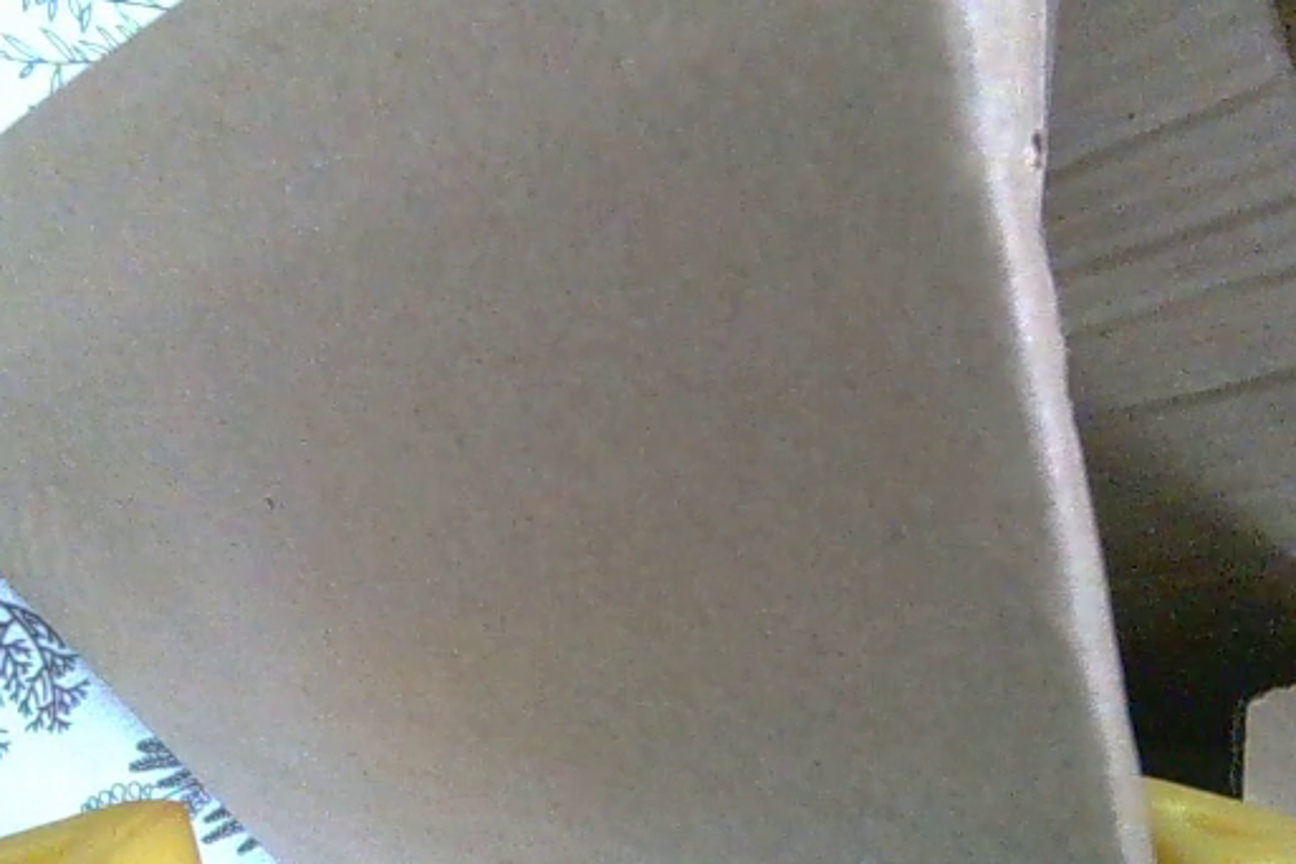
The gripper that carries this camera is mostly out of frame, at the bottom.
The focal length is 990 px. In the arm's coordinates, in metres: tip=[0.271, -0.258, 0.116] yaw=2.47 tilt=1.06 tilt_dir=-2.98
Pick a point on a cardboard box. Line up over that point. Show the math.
Cardboard box: pixel (635, 238)
Where the gripper would land: (117, 799)
Offset right in the image ≈ -0.037 m (measured parallel to the ground, though from here the point appears right of the landing spot)
Offset up in the image ≈ 0.036 m
Image right, in the arm's axes = (cos(yaw), sin(yaw)) = (cos(2.47), sin(2.47)) = (-0.783, 0.622)
Image up, in the arm's axes = (-sin(yaw), cos(yaw)) = (-0.622, -0.783)
Move = offset right × image right + offset up × image up = -0.037 × (-0.783, 0.622) + 0.036 × (-0.622, -0.783) = (0.007, -0.051) m
Goal = tip + move = (0.271, -0.258) + (0.007, -0.051) = (0.278, -0.309) m
Distance to move = √(0.007² + (-0.051)²) = 0.051 m
Lined up before moving (within 0.02 m)? 0.051 ≥ 0.02, so no
